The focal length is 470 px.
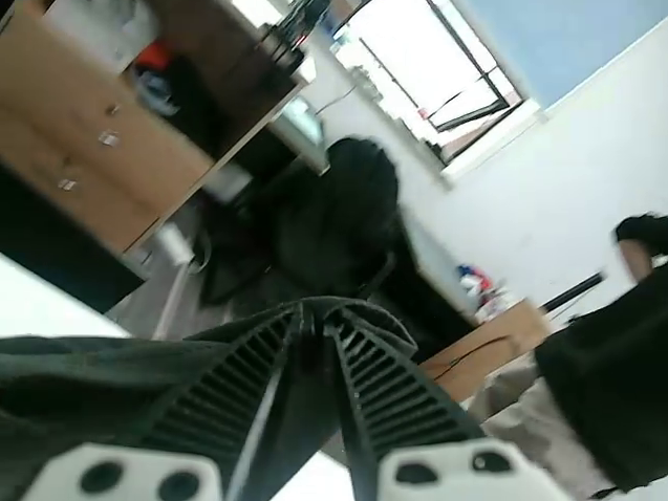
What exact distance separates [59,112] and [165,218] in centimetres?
34.7

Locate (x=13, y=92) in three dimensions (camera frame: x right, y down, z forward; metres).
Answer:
(-0.714, -0.352, 1.065)

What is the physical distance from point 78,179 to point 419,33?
1512 millimetres

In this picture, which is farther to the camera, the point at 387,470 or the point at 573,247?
the point at 573,247

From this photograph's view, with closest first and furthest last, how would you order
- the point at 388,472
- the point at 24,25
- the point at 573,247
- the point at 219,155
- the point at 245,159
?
the point at 388,472 < the point at 24,25 < the point at 219,155 < the point at 245,159 < the point at 573,247

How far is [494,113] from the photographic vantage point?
7.166 ft

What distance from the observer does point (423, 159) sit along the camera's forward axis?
226.9 cm

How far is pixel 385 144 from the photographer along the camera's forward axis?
2.241 meters

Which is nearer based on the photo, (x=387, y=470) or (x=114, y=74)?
(x=387, y=470)

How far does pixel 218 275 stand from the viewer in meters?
1.949

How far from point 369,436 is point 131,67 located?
127.9 centimetres

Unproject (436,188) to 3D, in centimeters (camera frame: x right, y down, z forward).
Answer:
(50.9, -30.9, 233.2)

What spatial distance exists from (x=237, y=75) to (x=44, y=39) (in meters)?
0.442

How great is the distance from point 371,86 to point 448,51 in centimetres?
36.0

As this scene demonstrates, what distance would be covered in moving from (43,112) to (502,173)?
1.890 metres

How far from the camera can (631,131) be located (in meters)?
2.141

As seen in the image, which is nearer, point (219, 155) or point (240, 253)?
point (219, 155)

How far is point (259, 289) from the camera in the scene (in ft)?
7.152

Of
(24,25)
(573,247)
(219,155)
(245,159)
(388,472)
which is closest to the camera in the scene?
(388,472)

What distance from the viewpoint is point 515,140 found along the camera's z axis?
219.9cm

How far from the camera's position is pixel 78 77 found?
3.457ft

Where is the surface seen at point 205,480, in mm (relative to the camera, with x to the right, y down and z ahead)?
(-19, 34, 70)

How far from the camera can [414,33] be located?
2.035 meters
